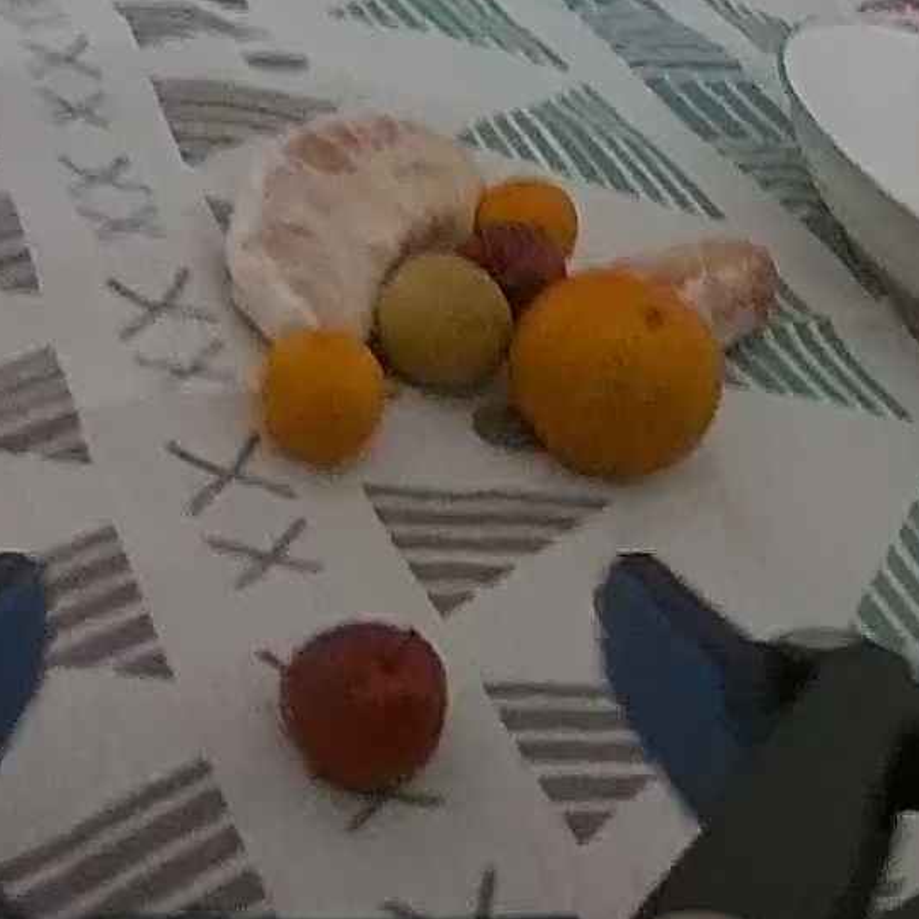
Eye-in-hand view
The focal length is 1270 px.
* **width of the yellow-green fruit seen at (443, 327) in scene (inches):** 1.1
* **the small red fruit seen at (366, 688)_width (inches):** 0.9
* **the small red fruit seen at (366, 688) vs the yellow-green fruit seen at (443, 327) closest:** small red fruit
